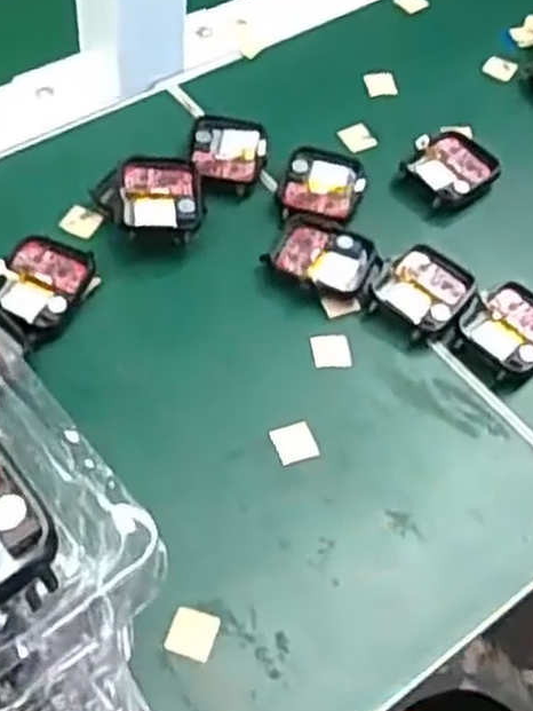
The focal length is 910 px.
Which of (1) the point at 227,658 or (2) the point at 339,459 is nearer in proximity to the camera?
(1) the point at 227,658

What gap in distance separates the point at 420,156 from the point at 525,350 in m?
0.119

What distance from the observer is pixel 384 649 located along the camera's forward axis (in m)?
0.309

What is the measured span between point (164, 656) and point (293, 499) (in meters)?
0.076

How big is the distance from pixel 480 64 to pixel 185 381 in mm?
266

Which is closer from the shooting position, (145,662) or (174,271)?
(145,662)

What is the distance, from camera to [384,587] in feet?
1.065

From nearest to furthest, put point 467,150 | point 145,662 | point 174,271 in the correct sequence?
point 145,662, point 174,271, point 467,150

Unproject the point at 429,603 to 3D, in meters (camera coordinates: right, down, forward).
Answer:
(0.058, 0.088, 0.322)

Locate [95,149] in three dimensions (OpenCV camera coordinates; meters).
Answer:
(-0.085, -0.102, 0.448)

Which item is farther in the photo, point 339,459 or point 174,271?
point 174,271

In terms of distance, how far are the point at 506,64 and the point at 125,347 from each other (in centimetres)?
27.6

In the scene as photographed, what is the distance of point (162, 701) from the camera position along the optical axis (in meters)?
0.296

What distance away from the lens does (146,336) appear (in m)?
0.384

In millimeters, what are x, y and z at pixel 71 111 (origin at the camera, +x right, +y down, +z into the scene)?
(-98, -122, 453)

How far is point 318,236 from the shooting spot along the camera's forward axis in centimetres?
41.0

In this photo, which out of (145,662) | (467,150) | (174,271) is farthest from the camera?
(467,150)

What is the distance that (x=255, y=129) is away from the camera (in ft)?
1.452

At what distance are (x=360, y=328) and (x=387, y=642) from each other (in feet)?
0.447

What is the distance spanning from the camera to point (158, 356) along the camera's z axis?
14.92 inches

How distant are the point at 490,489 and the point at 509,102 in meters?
0.234

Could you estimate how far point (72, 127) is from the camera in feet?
1.495

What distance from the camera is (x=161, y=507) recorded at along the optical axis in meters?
0.338
